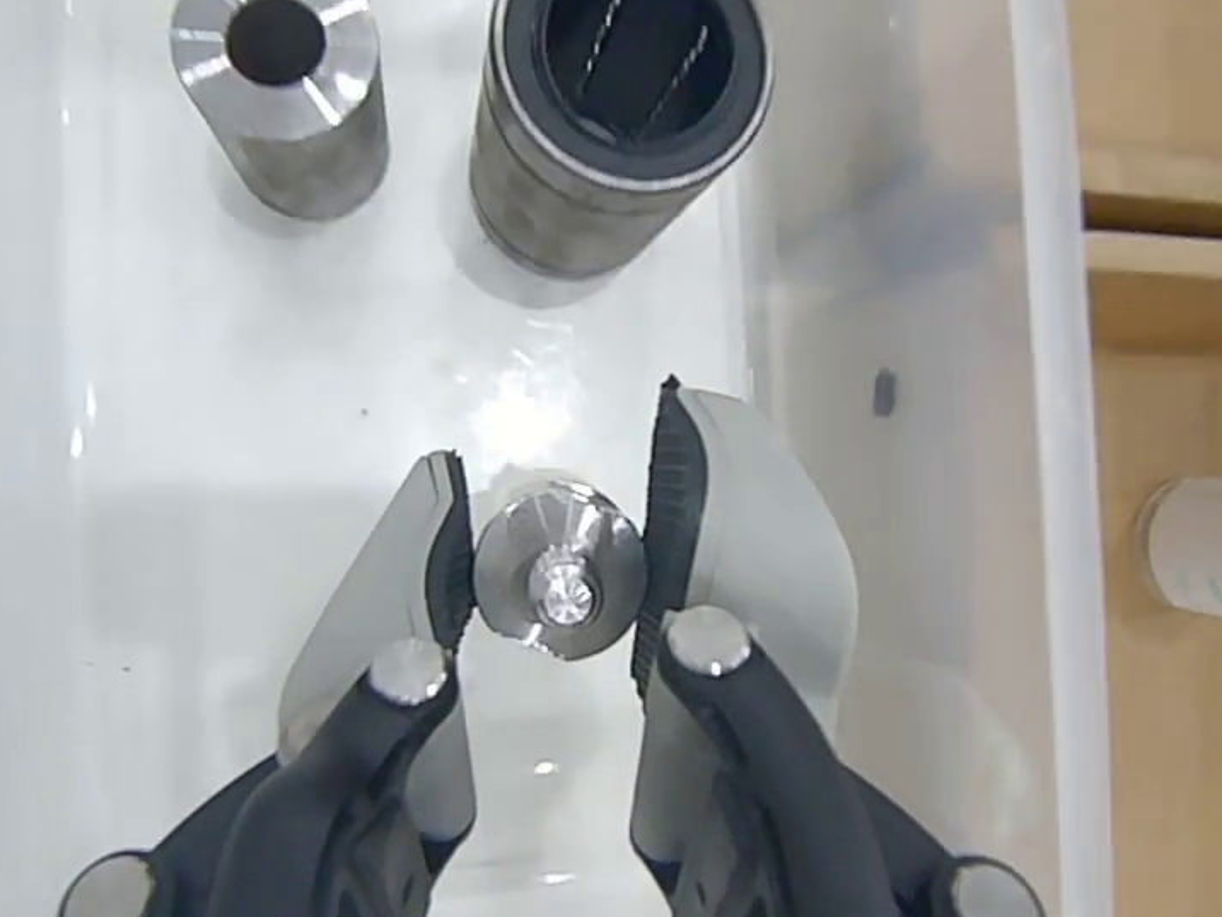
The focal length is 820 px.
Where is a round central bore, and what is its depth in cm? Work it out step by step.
Pixel: (275, 48)
Opposite edges: (224, 39), (326, 39)
Apparent size = 326 - 224 = 102 px
Actual size ~ 1.9 cm
Depth = focal length * actual size / apparent size = 820 * 1.9 / 102 = 15.3 cm
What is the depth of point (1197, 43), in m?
0.240
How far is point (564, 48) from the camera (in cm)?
15.5
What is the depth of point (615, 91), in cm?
17.3
